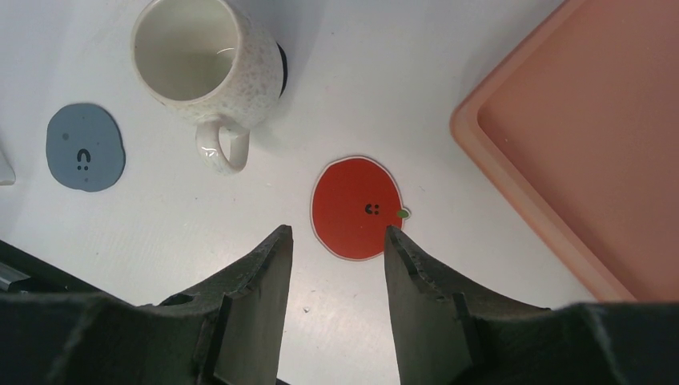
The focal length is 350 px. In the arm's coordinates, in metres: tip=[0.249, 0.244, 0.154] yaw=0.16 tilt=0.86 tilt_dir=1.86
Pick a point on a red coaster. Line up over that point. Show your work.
Red coaster: pixel (357, 204)
Going straight down, the gripper lands at: (364, 206)
Gap right in the picture: about -0.007 m
Gap up in the picture: about 0.002 m
Picture right, in the arm's axes = (cos(yaw), sin(yaw)) = (cos(0.16), sin(0.16)) = (0.987, 0.159)
Picture up, in the arm's axes = (-sin(yaw), cos(yaw)) = (-0.159, 0.987)
Move = gap right * picture right + gap up * picture up = -0.007 * (0.987, 0.159) + 0.002 * (-0.159, 0.987) = (-0.007, 0.001) m
New position = tip + move = (0.249, 0.244) + (-0.007, 0.001) = (0.242, 0.245) m
Length of the move = sqrt((-0.007)^2 + 0.001^2) = 0.007 m
Lined up already (within 0.02 m)? 0.007 < 0.02, so yes
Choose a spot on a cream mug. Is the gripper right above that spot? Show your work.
Cream mug: pixel (208, 58)
Going straight down, the gripper lands at: (364, 206)
Gap right in the picture: about -0.133 m
Gap up in the picture: about 0.127 m
Picture right, in the arm's axes = (cos(yaw), sin(yaw)) = (cos(0.16), sin(0.16)) = (0.987, 0.159)
Picture up, in the arm's axes = (-sin(yaw), cos(yaw)) = (-0.159, 0.987)
Move = gap right * picture right + gap up * picture up = -0.133 * (0.987, 0.159) + 0.127 * (-0.159, 0.987) = (-0.151, 0.104) m
New position = tip + move = (0.249, 0.244) + (-0.151, 0.104) = (0.098, 0.348) m
Length of the move = sqrt((-0.151)^2 + 0.104^2) = 0.183 m
Lined up (within 0.02 m)? 0.183 >= 0.02, so no
